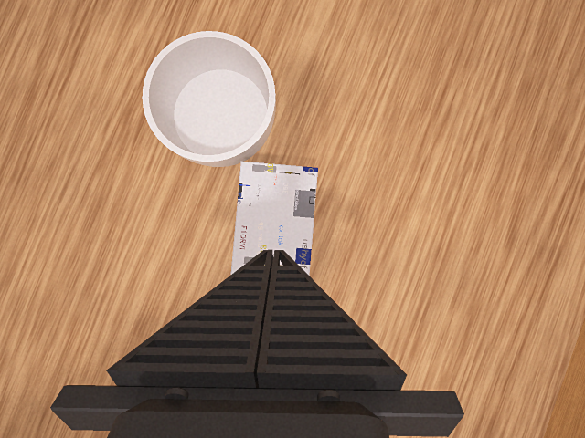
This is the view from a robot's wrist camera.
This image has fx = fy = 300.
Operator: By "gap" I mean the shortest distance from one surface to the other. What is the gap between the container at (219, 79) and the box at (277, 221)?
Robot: 0.4 cm
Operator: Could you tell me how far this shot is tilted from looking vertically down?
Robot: 2°
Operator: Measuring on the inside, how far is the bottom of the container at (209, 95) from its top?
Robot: 3.4 cm
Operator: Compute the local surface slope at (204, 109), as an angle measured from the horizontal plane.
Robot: 0°
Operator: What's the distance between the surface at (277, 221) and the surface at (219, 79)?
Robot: 12.5 cm
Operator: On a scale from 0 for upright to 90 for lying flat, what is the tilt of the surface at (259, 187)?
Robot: 90°
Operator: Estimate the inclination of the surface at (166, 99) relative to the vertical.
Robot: 8°
